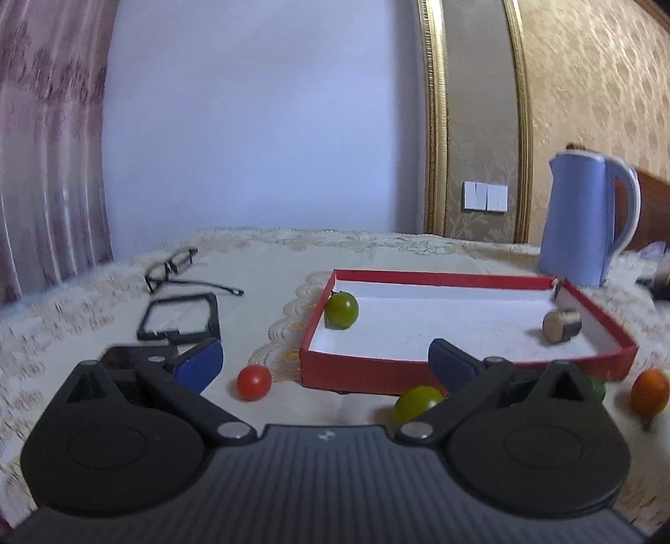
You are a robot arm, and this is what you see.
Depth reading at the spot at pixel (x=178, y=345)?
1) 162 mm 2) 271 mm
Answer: 2
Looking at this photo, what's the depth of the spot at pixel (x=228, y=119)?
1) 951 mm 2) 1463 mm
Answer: 1
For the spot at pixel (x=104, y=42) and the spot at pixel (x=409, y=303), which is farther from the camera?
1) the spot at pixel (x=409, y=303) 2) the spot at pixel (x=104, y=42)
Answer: 2
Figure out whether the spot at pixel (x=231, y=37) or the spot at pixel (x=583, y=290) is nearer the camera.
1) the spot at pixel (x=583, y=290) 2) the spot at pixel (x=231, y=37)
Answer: 1
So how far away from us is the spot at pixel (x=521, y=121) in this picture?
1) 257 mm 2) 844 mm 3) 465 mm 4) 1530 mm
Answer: 2
